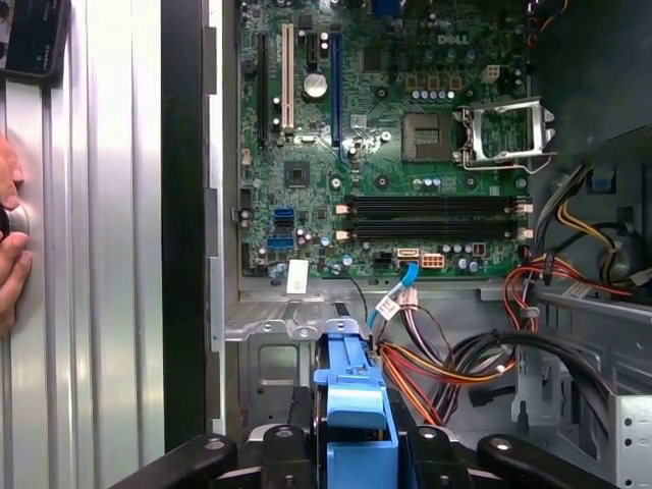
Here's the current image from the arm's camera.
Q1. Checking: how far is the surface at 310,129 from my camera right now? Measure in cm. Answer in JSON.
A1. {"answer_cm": 33.8}

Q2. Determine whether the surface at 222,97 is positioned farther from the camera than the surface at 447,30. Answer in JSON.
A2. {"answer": false}

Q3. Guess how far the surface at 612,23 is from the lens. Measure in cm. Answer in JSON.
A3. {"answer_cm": 25.2}

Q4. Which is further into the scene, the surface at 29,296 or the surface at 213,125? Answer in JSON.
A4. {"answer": "surface at 29,296"}

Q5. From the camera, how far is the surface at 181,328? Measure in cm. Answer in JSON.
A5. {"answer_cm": 18.2}

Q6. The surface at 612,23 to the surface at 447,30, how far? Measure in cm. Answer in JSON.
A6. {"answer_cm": 12.5}

